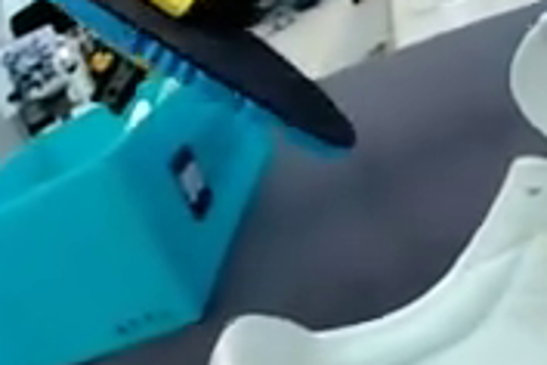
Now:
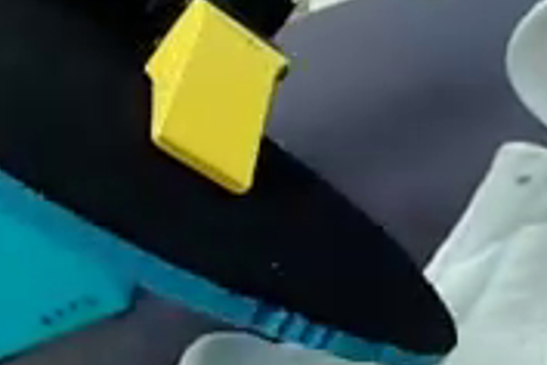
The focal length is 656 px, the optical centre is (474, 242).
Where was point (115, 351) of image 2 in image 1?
[185, 361]
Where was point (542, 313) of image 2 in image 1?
out of view
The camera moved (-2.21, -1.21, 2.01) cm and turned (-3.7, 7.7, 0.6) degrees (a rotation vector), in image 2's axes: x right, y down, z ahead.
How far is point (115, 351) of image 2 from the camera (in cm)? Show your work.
Same point in image 1: (185, 361)
Lens distortion: too large to triangulate
Estimated depth ≈ 35.6 cm
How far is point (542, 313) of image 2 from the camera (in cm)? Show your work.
Same point in image 1: out of view, so can't triangulate
Estimated depth ≈ 20.4 cm
